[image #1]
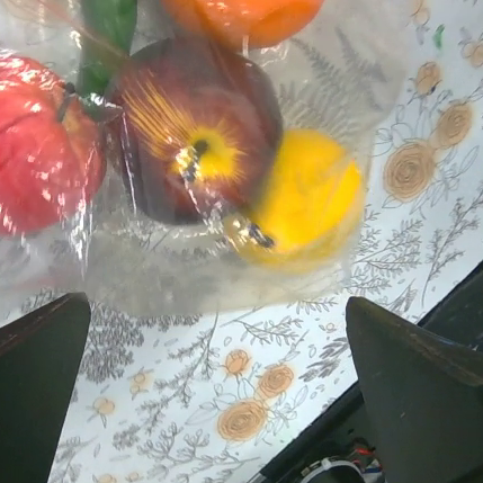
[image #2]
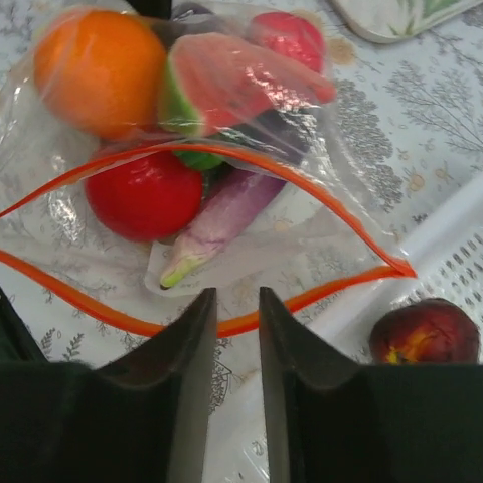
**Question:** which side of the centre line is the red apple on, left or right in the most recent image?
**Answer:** Right.

